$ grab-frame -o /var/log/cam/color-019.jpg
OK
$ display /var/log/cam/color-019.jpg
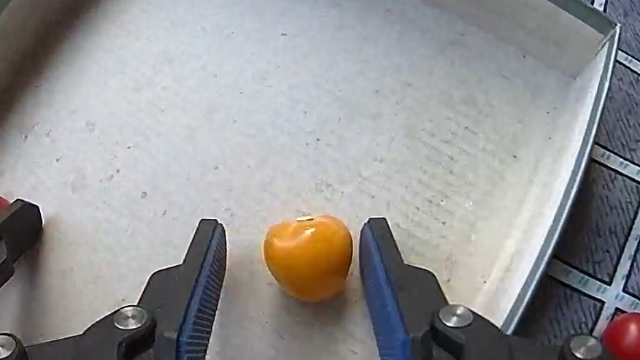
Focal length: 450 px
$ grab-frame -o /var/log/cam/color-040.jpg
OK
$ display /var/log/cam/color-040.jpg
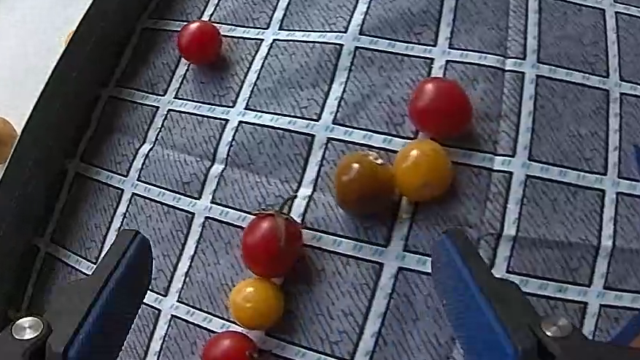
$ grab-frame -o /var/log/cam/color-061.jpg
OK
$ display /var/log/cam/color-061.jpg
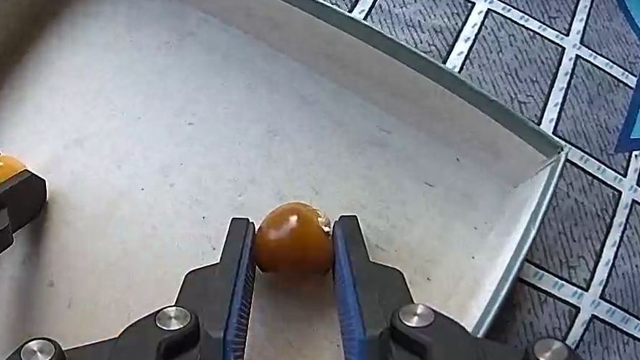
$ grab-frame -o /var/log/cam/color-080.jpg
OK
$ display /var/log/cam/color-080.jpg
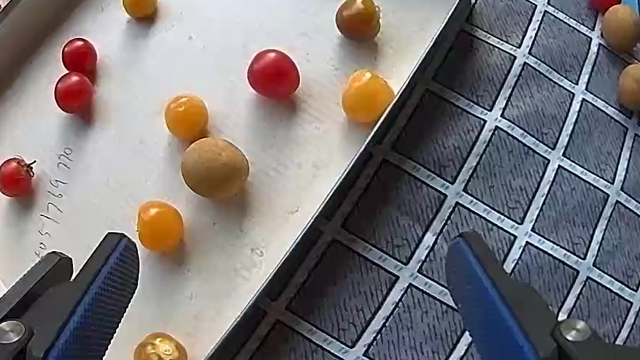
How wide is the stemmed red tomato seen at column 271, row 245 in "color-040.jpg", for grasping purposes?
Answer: 0.02 meters.
